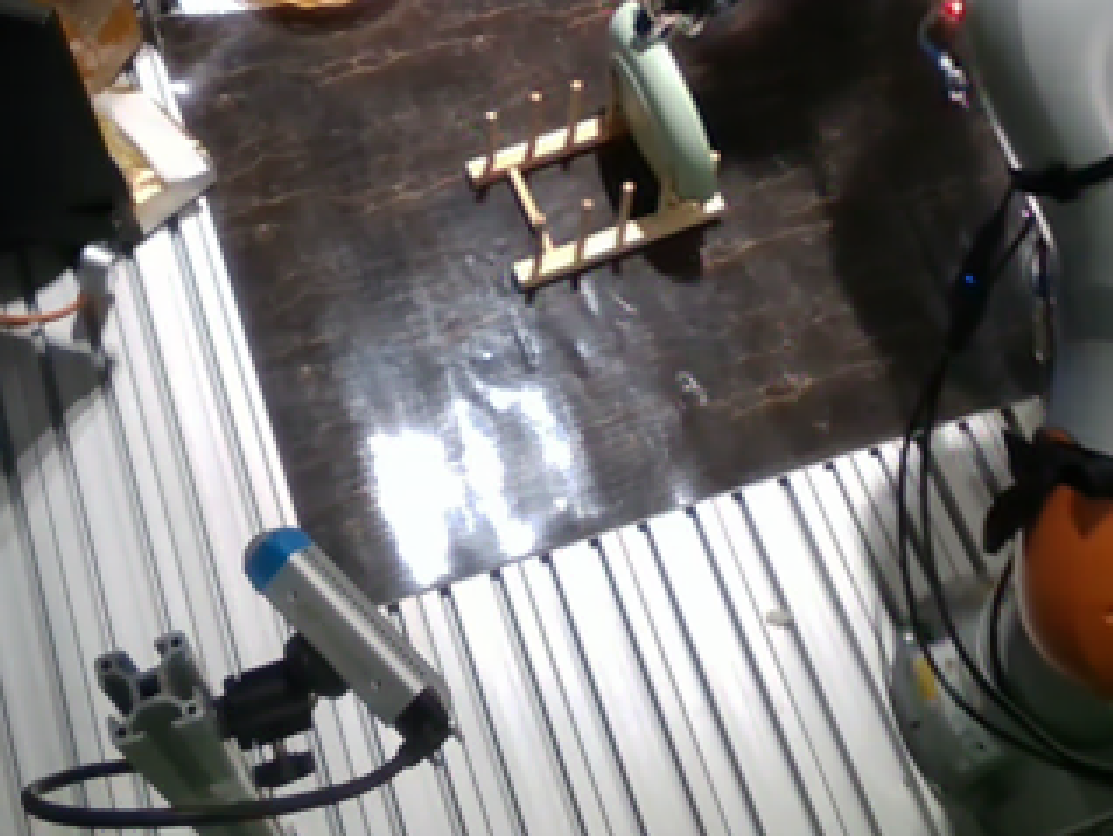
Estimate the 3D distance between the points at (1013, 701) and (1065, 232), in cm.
38.3
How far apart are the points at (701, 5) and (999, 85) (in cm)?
42.0
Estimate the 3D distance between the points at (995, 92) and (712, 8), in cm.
41.7
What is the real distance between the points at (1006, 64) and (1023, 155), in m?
0.065
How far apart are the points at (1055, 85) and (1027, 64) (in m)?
0.020
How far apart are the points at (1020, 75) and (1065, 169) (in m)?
0.065
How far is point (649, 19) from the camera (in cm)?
132.6
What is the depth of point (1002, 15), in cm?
93.9
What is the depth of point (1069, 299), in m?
0.998
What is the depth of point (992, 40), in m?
0.950
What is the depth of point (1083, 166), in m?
0.947
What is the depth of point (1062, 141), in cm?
94.7
